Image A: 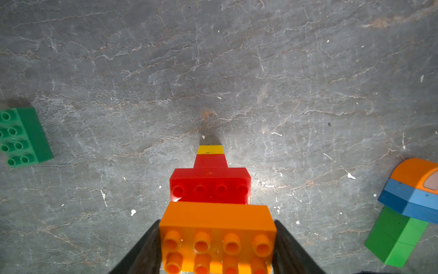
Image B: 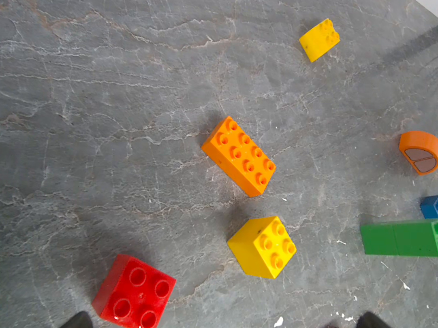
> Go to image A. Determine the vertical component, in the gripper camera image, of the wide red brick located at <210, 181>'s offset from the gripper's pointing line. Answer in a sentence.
Aligning the fingers with the wide red brick located at <210, 181>, as seen in the wrist camera, takes a vertical move of 0.6 centimetres up.
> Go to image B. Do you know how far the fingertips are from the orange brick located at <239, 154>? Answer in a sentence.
From the fingertips, the distance to the orange brick located at <239, 154> comes to 14.7 centimetres.
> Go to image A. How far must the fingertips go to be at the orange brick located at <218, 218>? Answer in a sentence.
The orange brick located at <218, 218> lies roughly 1.5 centimetres from the fingertips.
